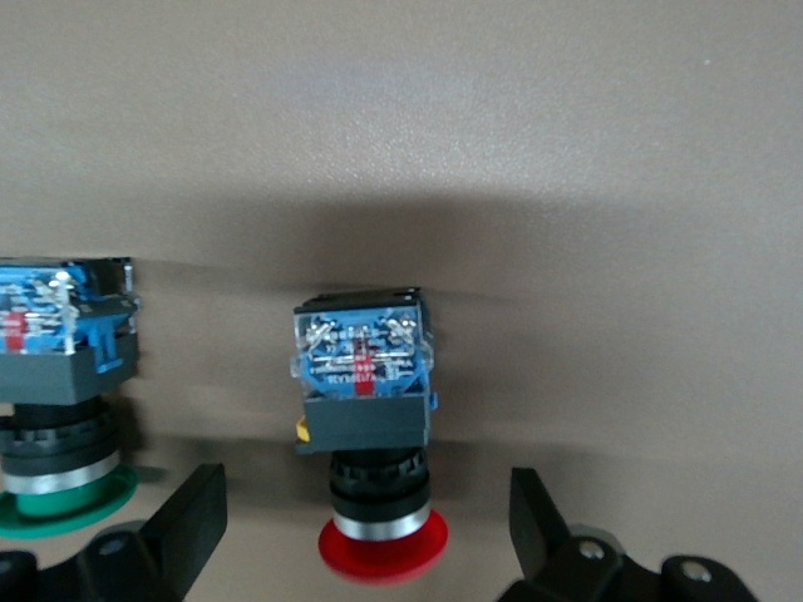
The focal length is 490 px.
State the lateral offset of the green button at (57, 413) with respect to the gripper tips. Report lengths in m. Roughly 0.087 m to the left.
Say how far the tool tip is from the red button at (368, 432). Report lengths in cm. 4.3 cm, roughly.
